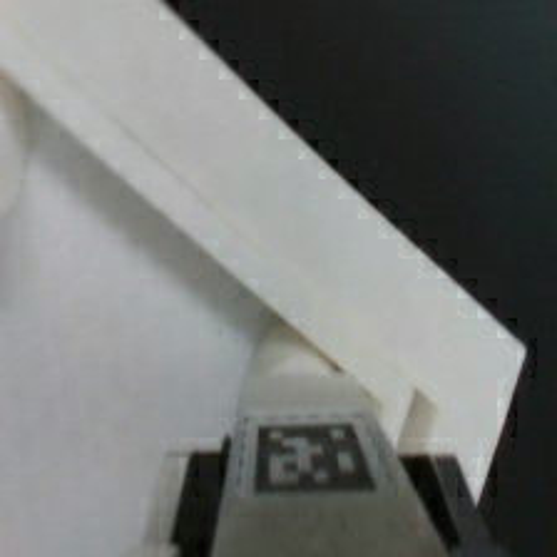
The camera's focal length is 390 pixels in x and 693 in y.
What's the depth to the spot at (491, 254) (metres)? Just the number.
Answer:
0.137
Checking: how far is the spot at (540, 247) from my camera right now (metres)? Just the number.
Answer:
0.137
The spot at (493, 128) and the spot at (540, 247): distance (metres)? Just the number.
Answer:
0.030
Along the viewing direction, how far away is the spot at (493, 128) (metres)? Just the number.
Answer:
0.132
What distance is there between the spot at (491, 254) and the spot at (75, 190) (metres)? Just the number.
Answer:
0.140
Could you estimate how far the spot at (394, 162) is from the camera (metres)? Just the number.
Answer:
0.132
